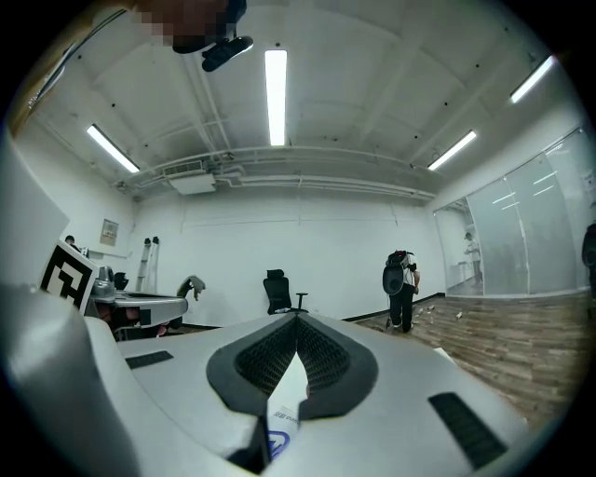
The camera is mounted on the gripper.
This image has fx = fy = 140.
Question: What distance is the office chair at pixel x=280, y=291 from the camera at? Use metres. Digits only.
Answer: 2.31

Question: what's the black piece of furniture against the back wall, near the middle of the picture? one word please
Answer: chair

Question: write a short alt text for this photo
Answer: wide fisheye shot from a gripper camera looking across a bright room with white walls and ceiling lights.

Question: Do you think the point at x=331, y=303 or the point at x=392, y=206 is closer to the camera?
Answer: point at x=331, y=303

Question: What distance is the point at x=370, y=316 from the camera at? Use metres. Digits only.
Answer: 2.54

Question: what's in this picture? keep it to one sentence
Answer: a fisheye view of a white-walled room with a robot gripper up close, a black office chair by the back wall, a person standing on a wood-look floor, and glass panels on the right.

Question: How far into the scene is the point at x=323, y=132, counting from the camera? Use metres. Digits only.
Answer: 2.36

